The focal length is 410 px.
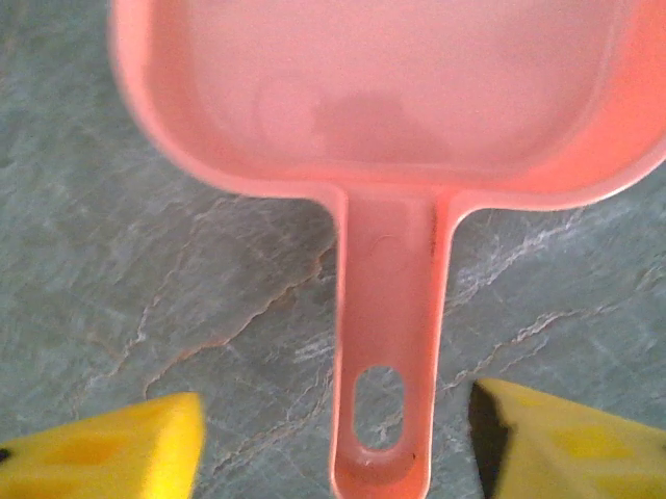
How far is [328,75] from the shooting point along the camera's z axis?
0.398ft

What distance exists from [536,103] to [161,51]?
11.1 cm

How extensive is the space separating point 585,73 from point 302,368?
0.128 m

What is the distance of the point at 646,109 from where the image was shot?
0.112 metres

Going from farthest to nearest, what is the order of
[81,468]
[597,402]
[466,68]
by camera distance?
[597,402]
[466,68]
[81,468]

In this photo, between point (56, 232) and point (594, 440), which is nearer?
point (594, 440)

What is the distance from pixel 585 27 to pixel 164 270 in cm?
14.8

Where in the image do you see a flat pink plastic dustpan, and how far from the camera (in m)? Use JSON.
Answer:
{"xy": [395, 94], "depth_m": 0.121}

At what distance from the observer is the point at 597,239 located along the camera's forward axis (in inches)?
5.02

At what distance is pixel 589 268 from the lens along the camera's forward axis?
130 mm

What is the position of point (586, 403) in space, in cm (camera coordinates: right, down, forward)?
(9.0, 5.3, 14.1)

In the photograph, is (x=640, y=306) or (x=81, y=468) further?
(x=640, y=306)

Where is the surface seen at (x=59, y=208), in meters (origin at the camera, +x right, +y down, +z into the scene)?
(-0.090, -0.014, 0.136)

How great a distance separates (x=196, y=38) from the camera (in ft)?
0.397

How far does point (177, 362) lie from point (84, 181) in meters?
0.069

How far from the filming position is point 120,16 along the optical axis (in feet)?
0.392

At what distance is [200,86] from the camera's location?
124 mm

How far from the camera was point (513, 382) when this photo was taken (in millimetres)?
140
